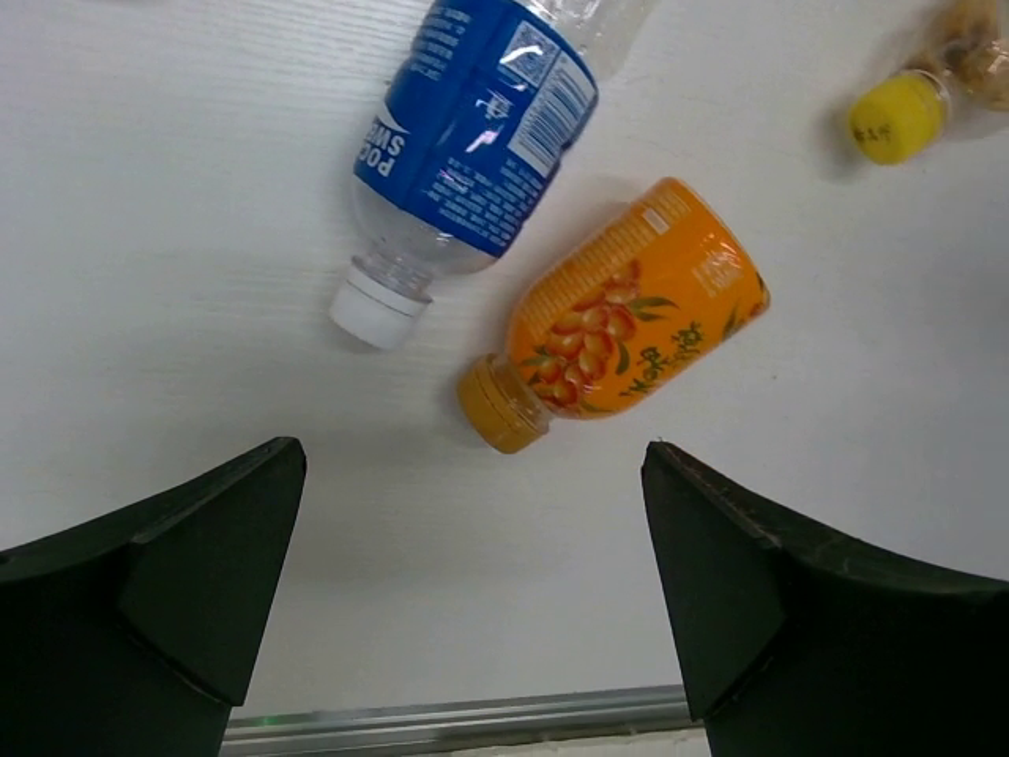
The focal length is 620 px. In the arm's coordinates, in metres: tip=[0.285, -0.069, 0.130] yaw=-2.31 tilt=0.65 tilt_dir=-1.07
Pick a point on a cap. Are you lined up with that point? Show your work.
Cap: pixel (899, 119)
Spot straight below the gripper: (413, 348)
Error right in the picture ≈ 0.192 m
Error up in the picture ≈ 0.092 m
Picture right, in the arm's axes = (cos(yaw), sin(yaw)) = (cos(-2.31), sin(-2.31)) = (-0.674, -0.739)
Picture up, in the arm's axes = (-sin(yaw), cos(yaw)) = (0.739, -0.674)
Move = error right · picture right + error up · picture up = 0.192 · (-0.674, -0.739) + 0.092 · (0.739, -0.674) = (-0.061, -0.204) m
Target = tip + move = (0.285, -0.069) + (-0.061, -0.204) = (0.224, -0.273) m
Distance to move = √((-0.061)² + (-0.204)²) = 0.213 m
Lined up (within 0.02 m)? 0.213 ≥ 0.02, so no
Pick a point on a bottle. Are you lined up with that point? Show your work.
Bottle: pixel (664, 284)
Spot straight below the gripper: (413, 348)
Error right in the picture ≈ 0.077 m
Error up in the picture ≈ 0.033 m
Picture right, in the arm's axes = (cos(yaw), sin(yaw)) = (cos(-2.31), sin(-2.31)) = (-0.674, -0.739)
Picture up, in the arm's axes = (-sin(yaw), cos(yaw)) = (0.739, -0.674)
Move = error right · picture right + error up · picture up = 0.077 · (-0.674, -0.739) + 0.033 · (0.739, -0.674) = (-0.028, -0.079) m
Target = tip + move = (0.285, -0.069) + (-0.028, -0.079) = (0.257, -0.148) m
Distance to move = √((-0.028)² + (-0.079)²) = 0.084 m
Lined up (within 0.02 m)? 0.084 ≥ 0.02, so no
